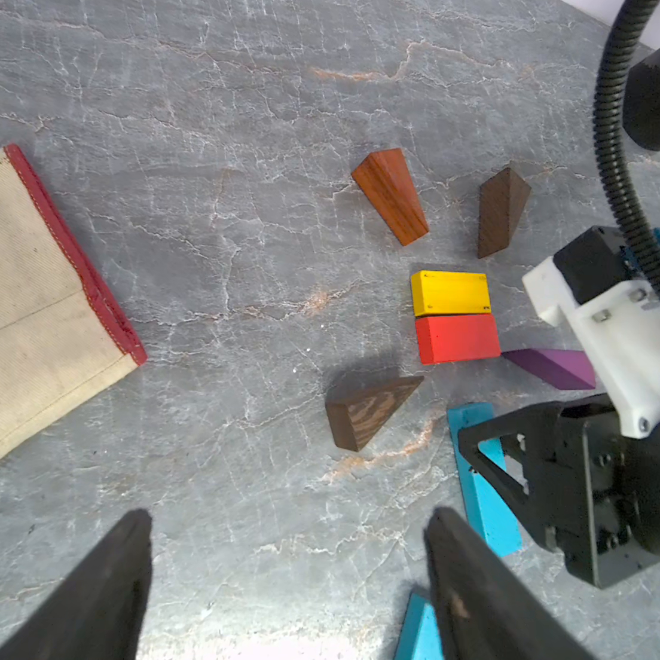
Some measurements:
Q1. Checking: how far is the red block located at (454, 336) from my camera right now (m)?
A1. Roughly 0.283 metres.

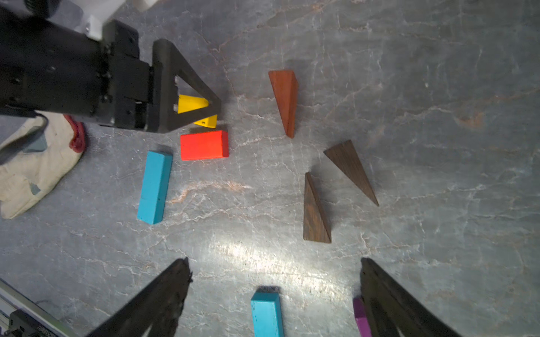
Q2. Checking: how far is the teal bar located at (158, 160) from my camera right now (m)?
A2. Roughly 0.250 metres.

